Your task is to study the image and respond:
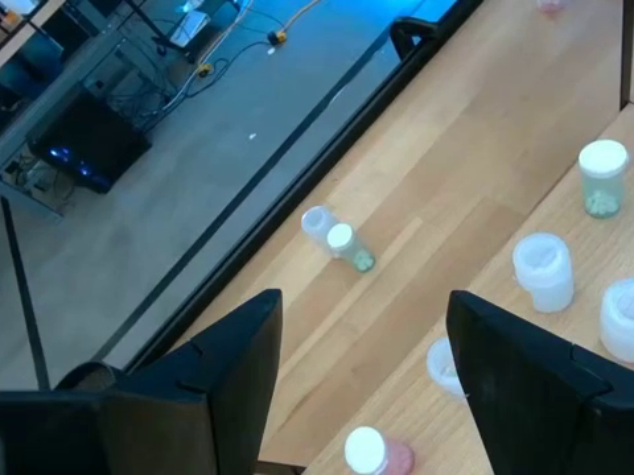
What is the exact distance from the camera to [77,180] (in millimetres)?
2770

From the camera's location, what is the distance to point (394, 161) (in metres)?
0.505

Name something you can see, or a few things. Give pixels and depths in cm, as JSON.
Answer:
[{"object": "pink bottle", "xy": [377, 454], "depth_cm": 25.3}, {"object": "greenish bottle", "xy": [349, 247], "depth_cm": 41.4}]

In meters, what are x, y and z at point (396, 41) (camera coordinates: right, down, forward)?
(0.112, -0.274, 0.594)

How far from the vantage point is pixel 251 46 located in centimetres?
280.8

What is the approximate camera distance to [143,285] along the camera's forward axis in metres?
2.134

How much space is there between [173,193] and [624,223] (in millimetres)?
2364

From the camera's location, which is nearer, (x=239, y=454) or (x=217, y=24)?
(x=239, y=454)

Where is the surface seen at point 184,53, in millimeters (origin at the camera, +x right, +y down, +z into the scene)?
(-956, -1329, 3098)

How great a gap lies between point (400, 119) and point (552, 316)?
0.319 metres

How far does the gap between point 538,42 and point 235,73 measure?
2.513 m

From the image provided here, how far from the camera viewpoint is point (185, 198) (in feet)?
7.630

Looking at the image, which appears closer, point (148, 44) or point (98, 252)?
point (98, 252)

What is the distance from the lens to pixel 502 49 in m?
0.510

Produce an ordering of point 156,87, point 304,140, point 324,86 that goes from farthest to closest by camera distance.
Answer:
point 156,87 → point 324,86 → point 304,140

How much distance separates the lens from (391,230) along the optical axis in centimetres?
45.8

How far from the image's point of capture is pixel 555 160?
40.3cm

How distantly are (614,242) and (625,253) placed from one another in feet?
0.037
